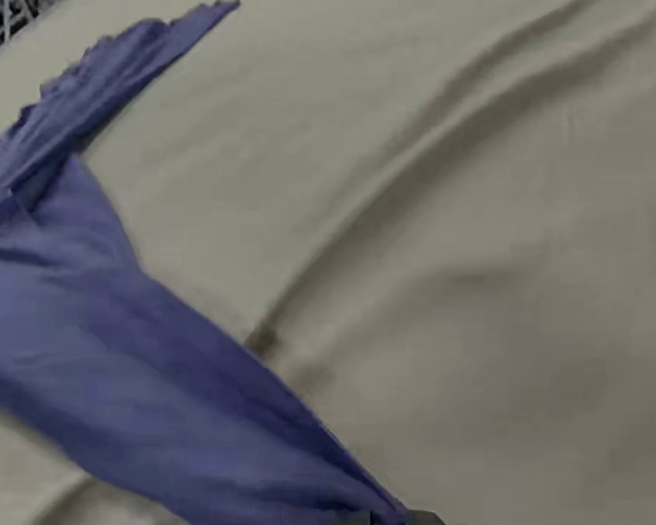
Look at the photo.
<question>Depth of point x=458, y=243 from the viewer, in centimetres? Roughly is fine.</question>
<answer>20 cm or so.</answer>
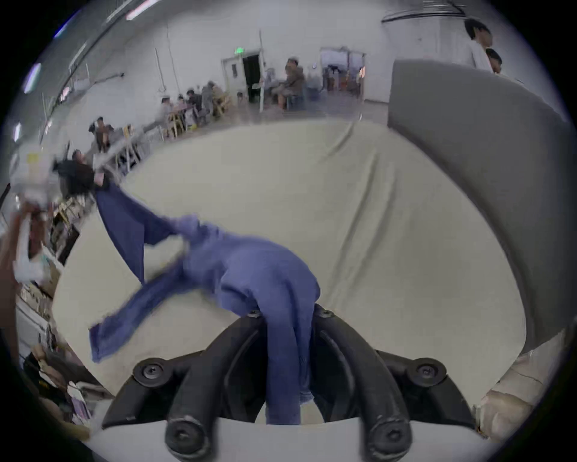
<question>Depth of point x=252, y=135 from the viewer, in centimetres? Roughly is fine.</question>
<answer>84 cm or so.</answer>
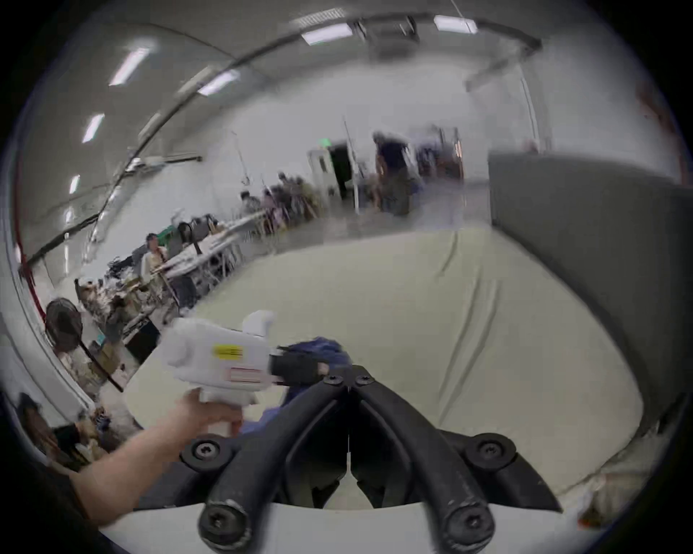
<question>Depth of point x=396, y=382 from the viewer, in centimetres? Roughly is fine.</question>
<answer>45 cm or so.</answer>
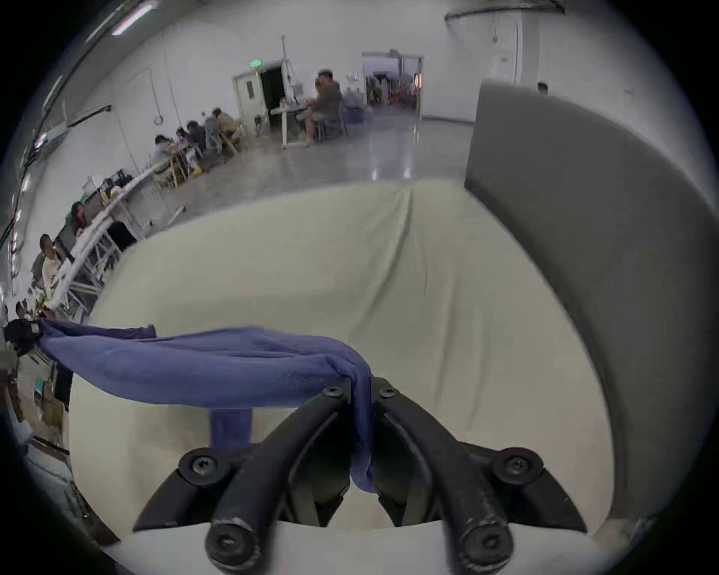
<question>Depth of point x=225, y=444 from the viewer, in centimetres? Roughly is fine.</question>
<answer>27 cm or so.</answer>
